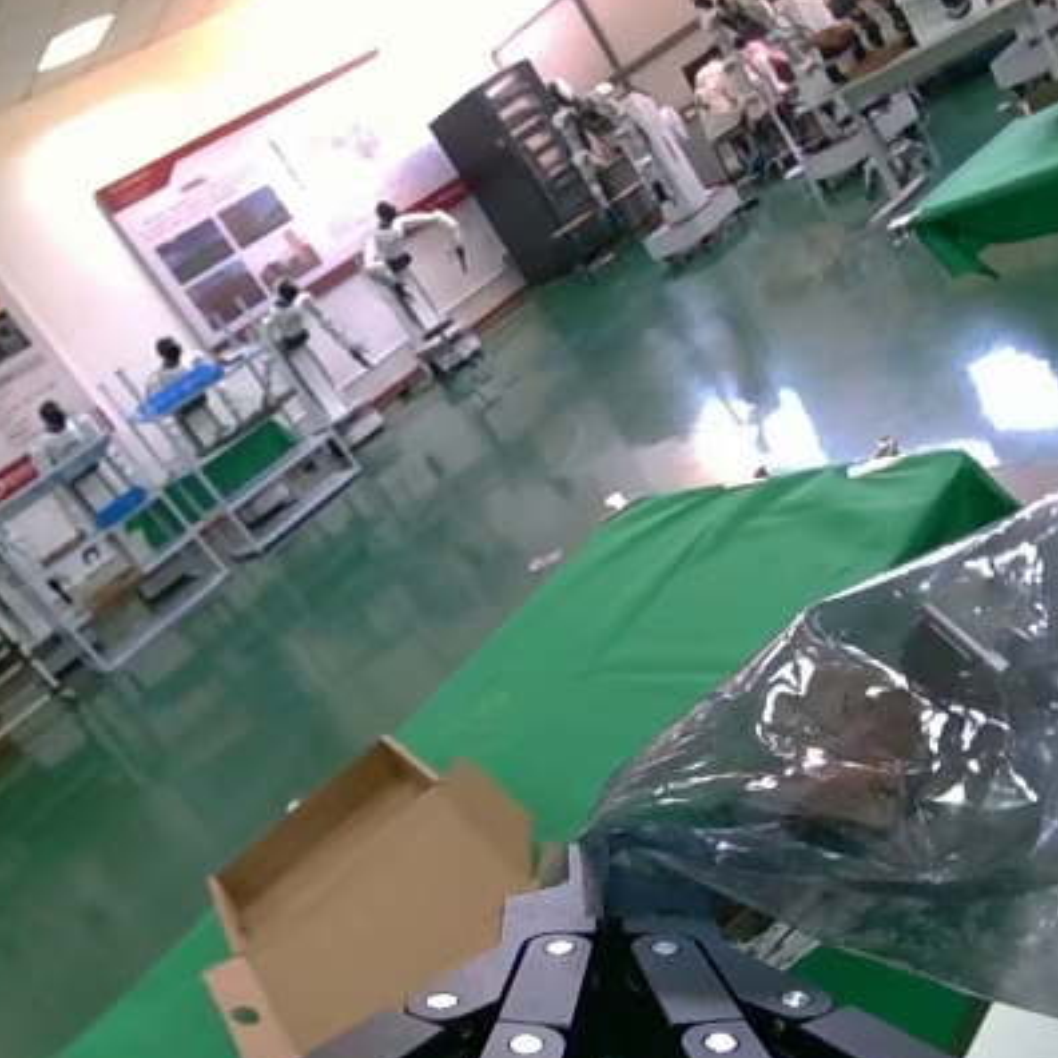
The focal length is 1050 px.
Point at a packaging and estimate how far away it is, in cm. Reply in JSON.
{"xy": [372, 893], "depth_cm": 97.2}
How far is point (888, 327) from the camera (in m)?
4.13
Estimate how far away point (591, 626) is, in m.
1.25
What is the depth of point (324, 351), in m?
8.18
